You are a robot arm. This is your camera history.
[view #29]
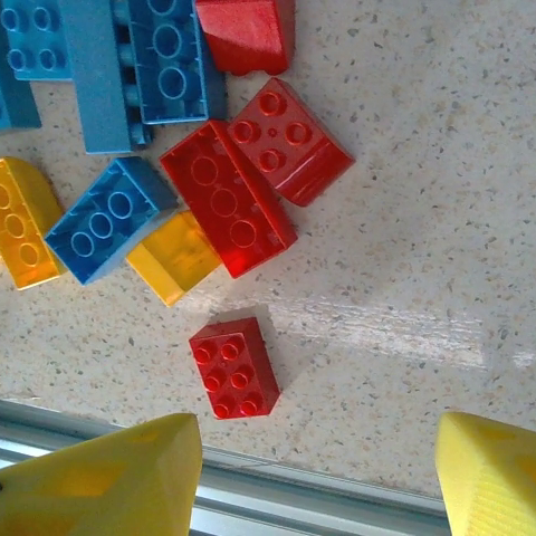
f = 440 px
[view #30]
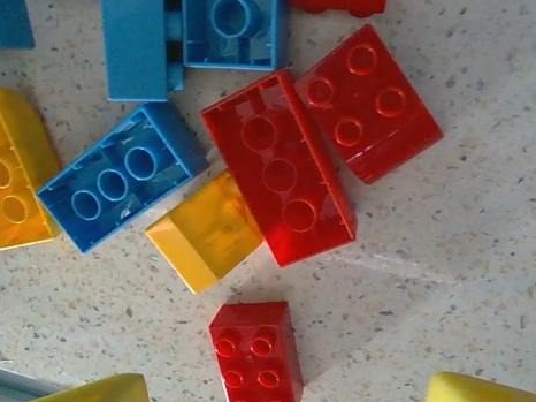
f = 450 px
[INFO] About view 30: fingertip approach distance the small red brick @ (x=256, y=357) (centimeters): 8.0
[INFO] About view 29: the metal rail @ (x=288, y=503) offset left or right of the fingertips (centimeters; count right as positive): -1.6
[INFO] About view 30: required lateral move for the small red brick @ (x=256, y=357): left
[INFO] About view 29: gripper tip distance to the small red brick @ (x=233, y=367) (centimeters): 13.6
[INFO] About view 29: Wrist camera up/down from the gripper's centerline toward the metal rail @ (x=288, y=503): down
